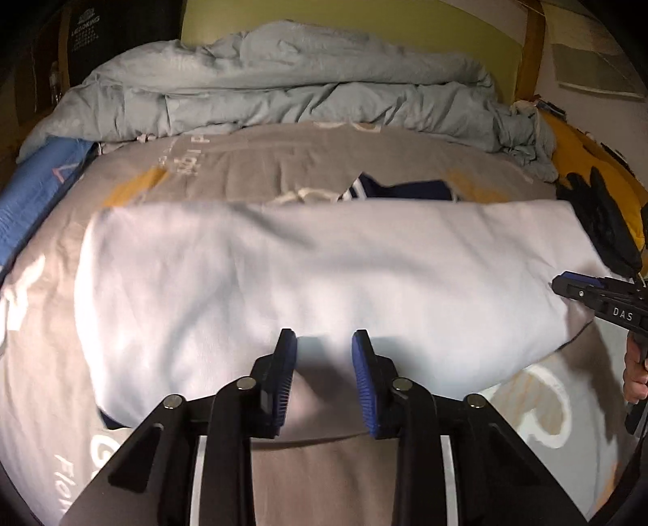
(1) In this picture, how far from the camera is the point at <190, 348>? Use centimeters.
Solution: Approx. 11.0 centimeters
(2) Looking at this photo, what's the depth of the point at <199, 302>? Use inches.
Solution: Approx. 4.9 inches
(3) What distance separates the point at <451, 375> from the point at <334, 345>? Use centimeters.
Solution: Approx. 7.7 centimeters
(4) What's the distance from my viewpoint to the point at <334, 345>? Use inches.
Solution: Approx. 5.1 inches
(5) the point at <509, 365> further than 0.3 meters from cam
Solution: No
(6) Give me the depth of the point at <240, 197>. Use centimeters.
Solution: Approx. 29.5 centimeters
